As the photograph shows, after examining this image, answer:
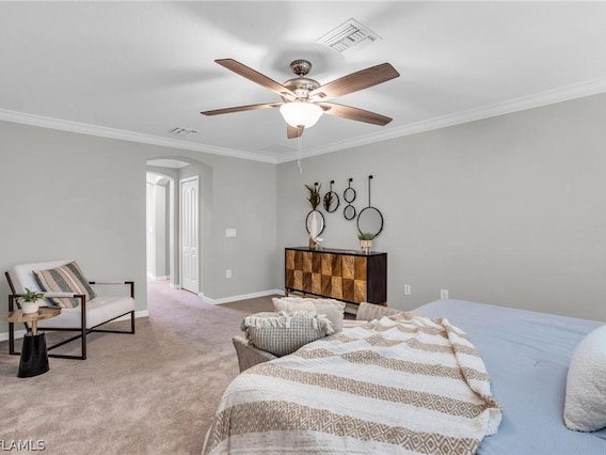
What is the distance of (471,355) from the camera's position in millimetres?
1554

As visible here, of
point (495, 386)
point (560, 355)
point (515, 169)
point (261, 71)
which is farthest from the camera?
point (515, 169)

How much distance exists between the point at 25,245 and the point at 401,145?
14.7 feet

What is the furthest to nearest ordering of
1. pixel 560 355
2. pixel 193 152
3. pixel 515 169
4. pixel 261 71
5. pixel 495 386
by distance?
pixel 193 152
pixel 515 169
pixel 261 71
pixel 560 355
pixel 495 386

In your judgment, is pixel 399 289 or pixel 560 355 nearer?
pixel 560 355

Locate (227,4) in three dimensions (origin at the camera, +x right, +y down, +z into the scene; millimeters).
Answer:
(-405, -1201, 1836)

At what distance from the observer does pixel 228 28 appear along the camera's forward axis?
2.05 m

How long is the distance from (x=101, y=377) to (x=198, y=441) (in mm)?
1324

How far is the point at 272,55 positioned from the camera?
2.34 meters

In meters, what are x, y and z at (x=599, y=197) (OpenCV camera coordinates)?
(2.50, -0.26, 2.80)

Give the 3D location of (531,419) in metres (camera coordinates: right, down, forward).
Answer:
(0.79, 0.66, 1.15)

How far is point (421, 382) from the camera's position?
1316mm

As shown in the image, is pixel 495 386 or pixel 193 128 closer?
pixel 495 386

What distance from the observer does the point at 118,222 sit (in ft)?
14.5

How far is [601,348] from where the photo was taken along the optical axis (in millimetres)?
1259

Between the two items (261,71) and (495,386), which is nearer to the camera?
(495,386)

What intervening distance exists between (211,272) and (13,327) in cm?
250

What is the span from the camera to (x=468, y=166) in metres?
3.60

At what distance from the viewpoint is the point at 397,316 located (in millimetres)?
2250

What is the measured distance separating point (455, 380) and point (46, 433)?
2.37 metres

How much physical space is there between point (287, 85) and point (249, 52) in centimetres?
34

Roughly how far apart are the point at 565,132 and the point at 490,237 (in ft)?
3.74

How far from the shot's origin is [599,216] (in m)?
2.80
